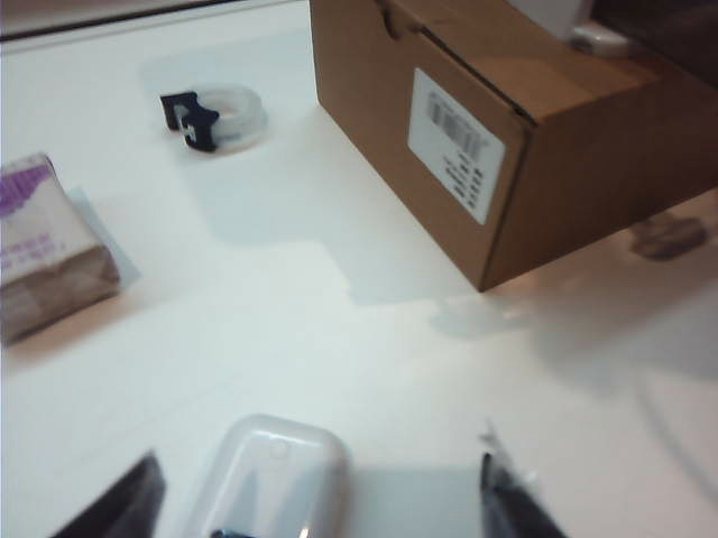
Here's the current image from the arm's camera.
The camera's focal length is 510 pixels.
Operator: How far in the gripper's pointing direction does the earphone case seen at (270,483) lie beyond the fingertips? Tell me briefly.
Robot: 1.6 inches forward.
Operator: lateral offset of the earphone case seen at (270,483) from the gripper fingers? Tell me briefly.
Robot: 0.8 inches to the left, more or less.
